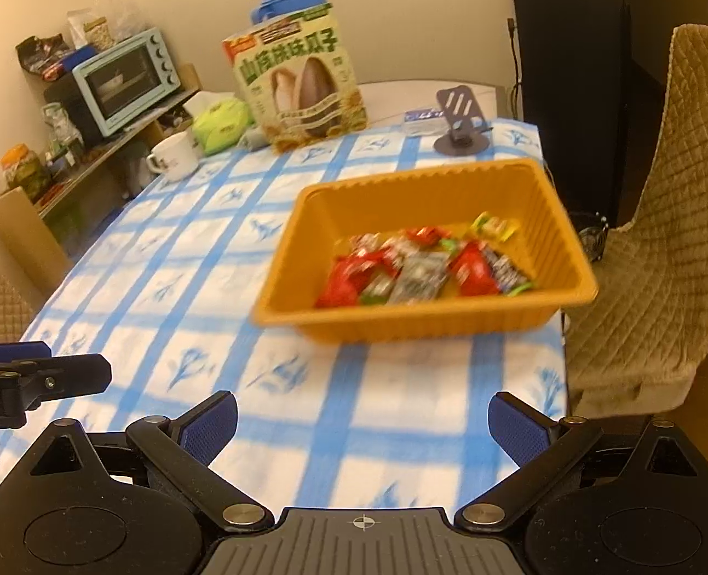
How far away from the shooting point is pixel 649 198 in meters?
0.722

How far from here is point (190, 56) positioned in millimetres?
1397

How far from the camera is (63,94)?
1.074 metres

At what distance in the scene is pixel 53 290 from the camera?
1.167 metres

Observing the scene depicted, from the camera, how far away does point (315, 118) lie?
2.332ft

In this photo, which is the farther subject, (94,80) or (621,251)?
(94,80)

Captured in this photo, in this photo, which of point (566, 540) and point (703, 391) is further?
point (703, 391)

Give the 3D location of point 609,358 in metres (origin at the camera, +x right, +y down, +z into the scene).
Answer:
(0.463, 0.127, 0.631)

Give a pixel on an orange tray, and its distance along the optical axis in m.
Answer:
[556,209], 0.345 m

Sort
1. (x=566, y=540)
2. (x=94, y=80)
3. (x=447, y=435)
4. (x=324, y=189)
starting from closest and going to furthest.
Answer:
1. (x=566, y=540)
2. (x=447, y=435)
3. (x=324, y=189)
4. (x=94, y=80)

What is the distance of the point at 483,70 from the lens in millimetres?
1154

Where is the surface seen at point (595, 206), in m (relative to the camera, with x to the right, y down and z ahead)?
(0.700, -0.241, 1.026)

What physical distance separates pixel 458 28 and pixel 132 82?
47.39 inches

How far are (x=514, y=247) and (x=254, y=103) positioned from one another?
51.8cm

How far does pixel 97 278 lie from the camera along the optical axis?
2.025 ft

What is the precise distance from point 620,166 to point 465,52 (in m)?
0.604

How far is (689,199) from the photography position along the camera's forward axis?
0.571 meters

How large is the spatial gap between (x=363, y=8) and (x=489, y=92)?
659mm
